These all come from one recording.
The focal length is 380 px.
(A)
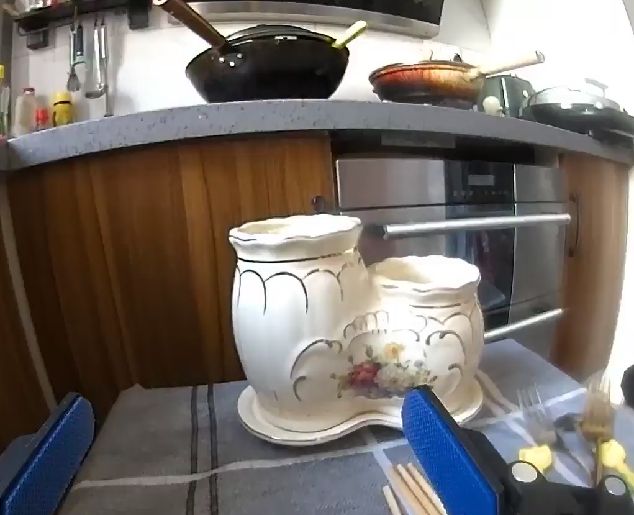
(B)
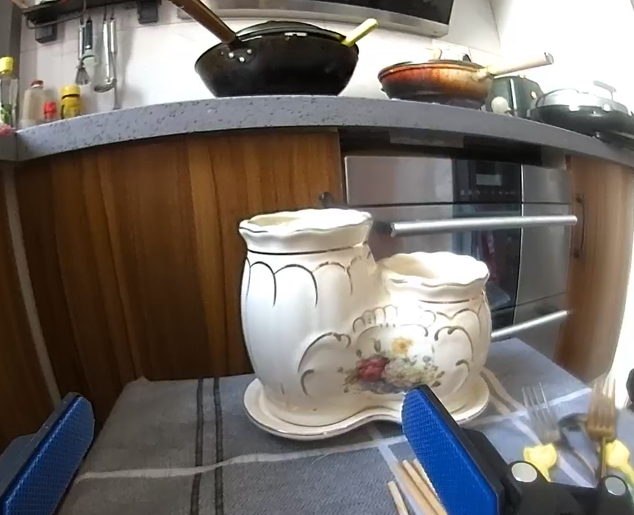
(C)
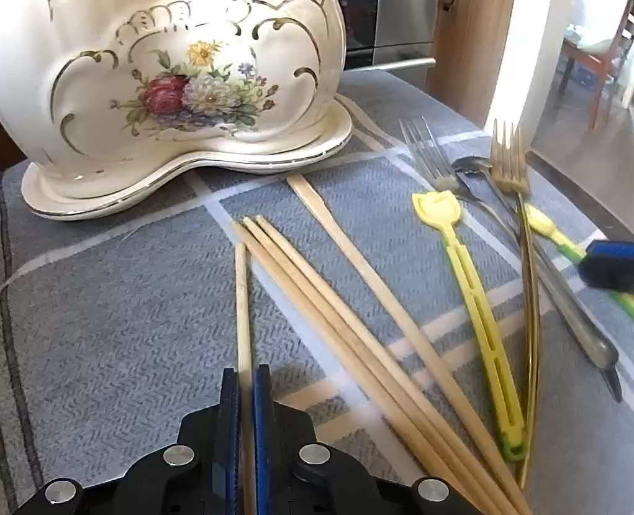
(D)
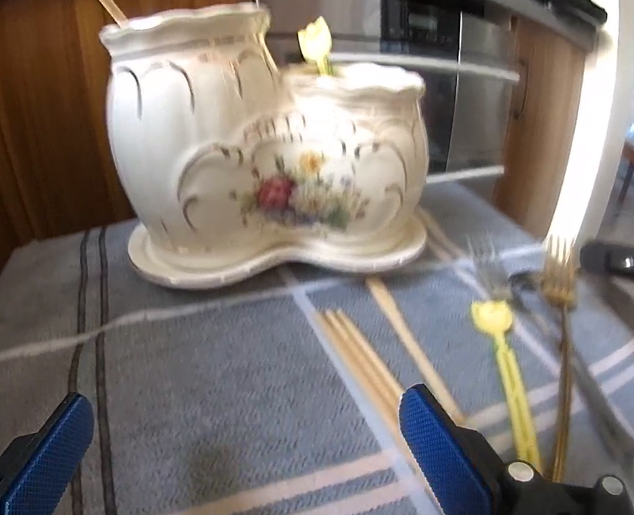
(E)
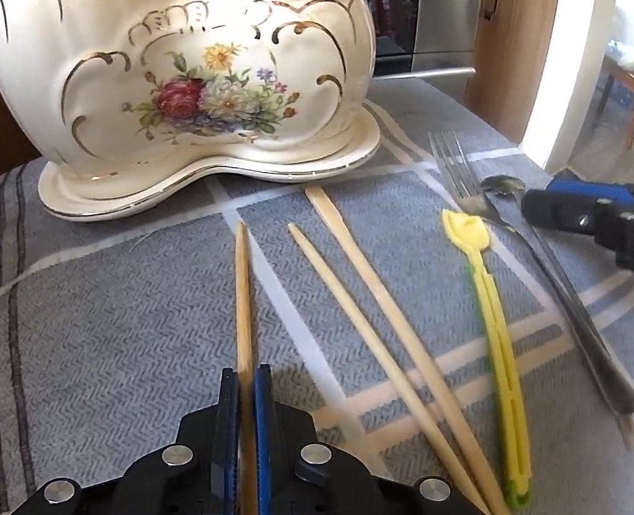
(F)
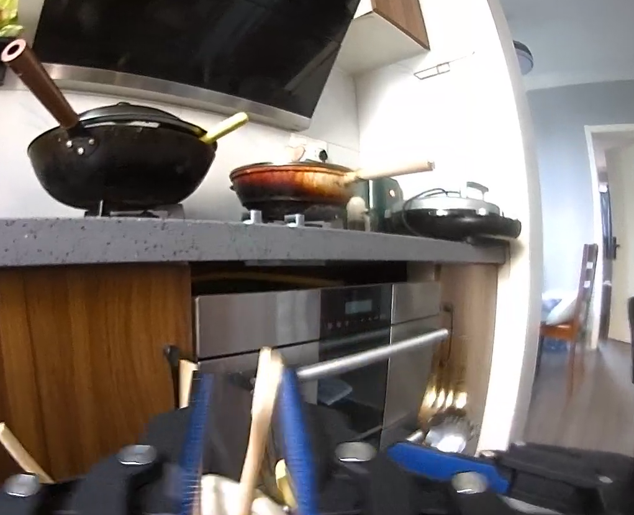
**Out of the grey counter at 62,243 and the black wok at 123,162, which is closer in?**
The grey counter.

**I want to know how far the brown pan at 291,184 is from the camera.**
~32.7 inches.

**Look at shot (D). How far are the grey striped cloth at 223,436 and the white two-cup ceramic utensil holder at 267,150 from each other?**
~5.0 inches.

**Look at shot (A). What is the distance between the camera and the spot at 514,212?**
~27.4 inches.

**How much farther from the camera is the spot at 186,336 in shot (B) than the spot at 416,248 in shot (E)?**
13.4 inches.

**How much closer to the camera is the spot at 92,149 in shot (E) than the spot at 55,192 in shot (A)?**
11.2 inches.

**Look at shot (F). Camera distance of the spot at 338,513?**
~2.7 inches.

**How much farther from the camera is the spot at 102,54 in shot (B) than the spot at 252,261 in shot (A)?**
23.6 inches.

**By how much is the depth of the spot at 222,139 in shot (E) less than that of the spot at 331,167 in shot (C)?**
2.0 inches.

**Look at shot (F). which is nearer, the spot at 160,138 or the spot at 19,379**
The spot at 19,379.

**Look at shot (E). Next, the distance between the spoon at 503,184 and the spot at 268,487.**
~8.5 inches.

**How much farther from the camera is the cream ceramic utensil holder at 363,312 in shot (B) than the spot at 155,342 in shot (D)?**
1.7 inches.

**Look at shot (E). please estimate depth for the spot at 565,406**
~4.9 inches.

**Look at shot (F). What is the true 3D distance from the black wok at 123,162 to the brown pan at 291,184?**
~15.5 inches.

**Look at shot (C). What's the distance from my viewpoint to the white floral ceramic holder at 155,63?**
~5.0 inches.

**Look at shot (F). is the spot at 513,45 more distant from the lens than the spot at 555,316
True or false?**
False.

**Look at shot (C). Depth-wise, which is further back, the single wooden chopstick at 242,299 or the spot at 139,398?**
The single wooden chopstick at 242,299.

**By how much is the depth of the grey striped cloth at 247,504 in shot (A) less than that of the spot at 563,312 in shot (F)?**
66.1 inches.

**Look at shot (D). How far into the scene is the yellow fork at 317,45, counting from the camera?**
~8.4 inches.

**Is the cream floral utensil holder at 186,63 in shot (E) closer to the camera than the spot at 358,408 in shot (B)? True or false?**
True.

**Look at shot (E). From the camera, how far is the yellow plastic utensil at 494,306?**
~5.8 inches.

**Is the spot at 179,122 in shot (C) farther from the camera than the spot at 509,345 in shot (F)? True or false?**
False.

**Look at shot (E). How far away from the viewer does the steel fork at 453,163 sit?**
~8.9 inches.

